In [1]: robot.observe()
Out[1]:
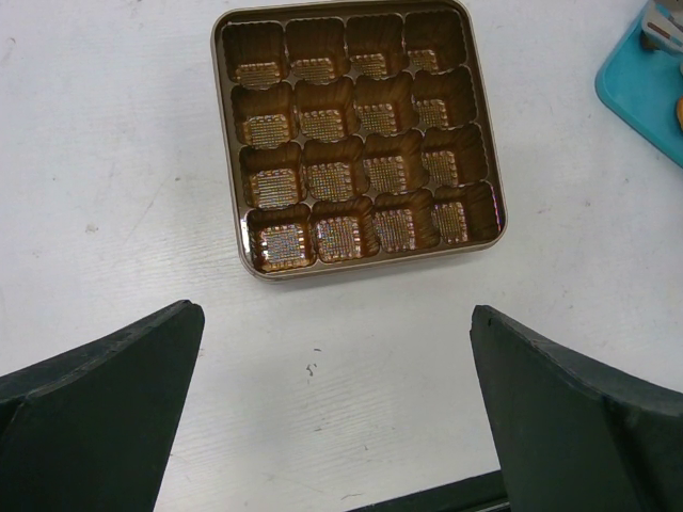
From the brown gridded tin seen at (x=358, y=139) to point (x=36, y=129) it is 237 mm.
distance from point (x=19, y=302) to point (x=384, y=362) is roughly 268 mm
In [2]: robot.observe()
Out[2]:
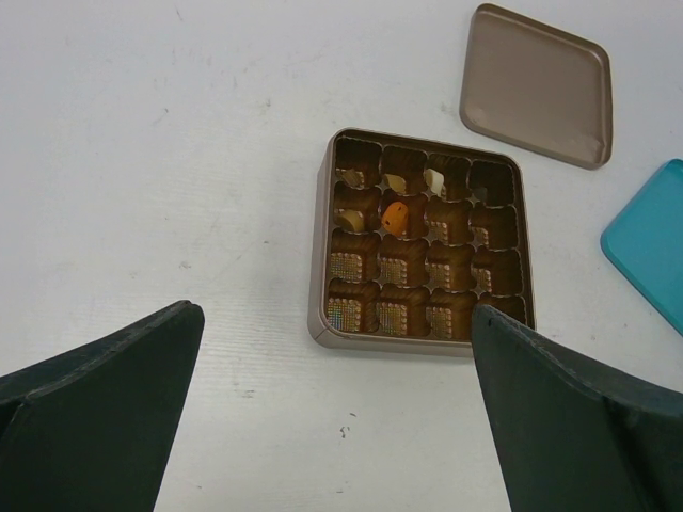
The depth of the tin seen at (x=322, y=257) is 373 mm.
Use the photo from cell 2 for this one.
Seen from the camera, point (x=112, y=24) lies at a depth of 451 mm.
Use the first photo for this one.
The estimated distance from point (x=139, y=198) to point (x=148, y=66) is 103 mm.
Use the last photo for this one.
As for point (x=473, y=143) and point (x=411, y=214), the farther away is point (x=473, y=143).
